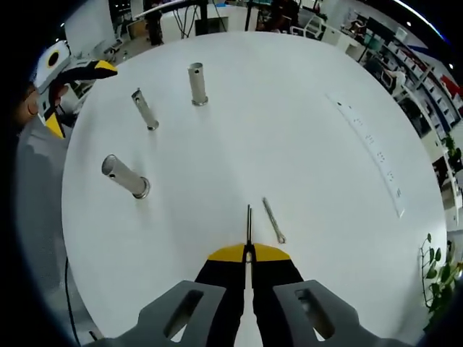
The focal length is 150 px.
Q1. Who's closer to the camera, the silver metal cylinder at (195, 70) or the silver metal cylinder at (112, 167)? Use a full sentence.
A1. Measured from the camera, the closer of the silver metal cylinder at (195, 70) and the silver metal cylinder at (112, 167) is the silver metal cylinder at (112, 167).

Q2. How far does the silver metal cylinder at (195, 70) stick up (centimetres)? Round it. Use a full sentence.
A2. In this pose, the height of the silver metal cylinder at (195, 70) is 6 centimetres.

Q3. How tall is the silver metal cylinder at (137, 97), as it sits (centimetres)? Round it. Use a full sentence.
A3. As it sits, the silver metal cylinder at (137, 97) is 6 centimetres tall.

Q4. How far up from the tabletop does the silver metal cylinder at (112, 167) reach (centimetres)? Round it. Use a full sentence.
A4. The silver metal cylinder at (112, 167) rises 7 centimetres from the tabletop.

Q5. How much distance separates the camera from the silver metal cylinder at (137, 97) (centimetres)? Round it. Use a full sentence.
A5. The camera sees the silver metal cylinder at (137, 97) at a depth of 13 centimetres.

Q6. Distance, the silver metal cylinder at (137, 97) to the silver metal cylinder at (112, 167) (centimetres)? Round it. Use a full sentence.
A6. Measured in 3D, the distance from the silver metal cylinder at (137, 97) to the silver metal cylinder at (112, 167) is 9 centimetres.

